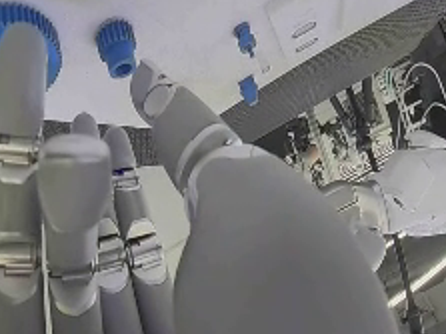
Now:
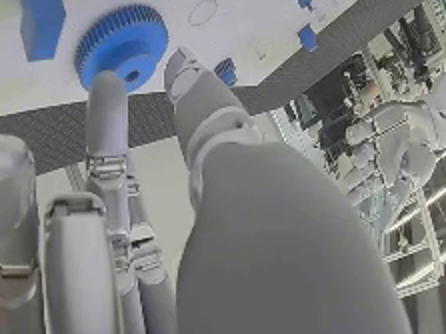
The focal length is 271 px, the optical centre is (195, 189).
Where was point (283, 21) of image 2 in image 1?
[220, 64]
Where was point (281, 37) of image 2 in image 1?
[217, 82]
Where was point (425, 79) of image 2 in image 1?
[366, 148]
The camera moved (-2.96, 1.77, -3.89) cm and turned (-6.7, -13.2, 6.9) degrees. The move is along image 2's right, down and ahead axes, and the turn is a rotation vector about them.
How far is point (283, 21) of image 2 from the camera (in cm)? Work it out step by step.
In image 1: (220, 64)
Lens distortion: too large to triangulate
Estimated depth ≈ 25.7 cm
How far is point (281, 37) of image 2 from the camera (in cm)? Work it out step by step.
In image 1: (217, 82)
Lens distortion: too large to triangulate
Estimated depth ≈ 29.3 cm
